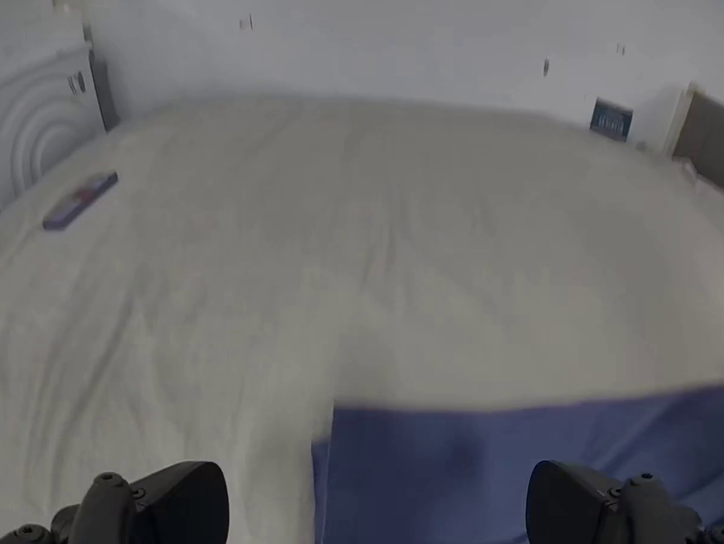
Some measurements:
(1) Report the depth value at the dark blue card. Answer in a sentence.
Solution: The camera depth at the dark blue card is 938 mm.
